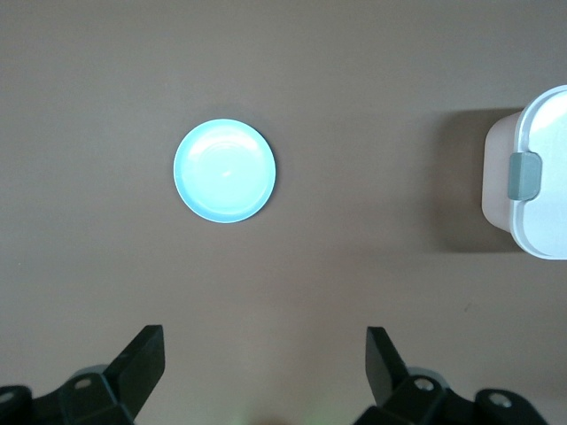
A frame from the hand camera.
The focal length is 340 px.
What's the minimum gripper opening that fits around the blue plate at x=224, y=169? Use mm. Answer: 186 millimetres
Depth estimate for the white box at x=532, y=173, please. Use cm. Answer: 45.9 centimetres
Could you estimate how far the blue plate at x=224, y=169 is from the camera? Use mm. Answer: 628 millimetres
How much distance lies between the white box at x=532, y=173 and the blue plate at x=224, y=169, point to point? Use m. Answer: 0.476 metres
